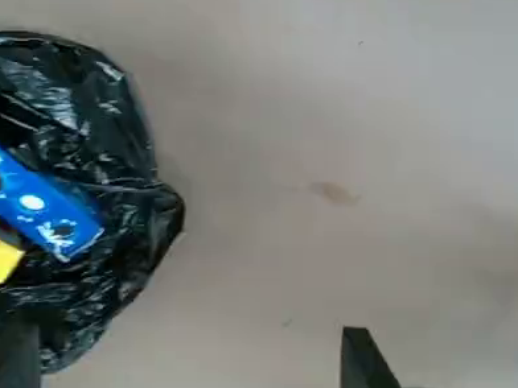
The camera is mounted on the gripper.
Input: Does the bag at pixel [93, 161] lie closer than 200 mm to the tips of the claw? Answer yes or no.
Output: No
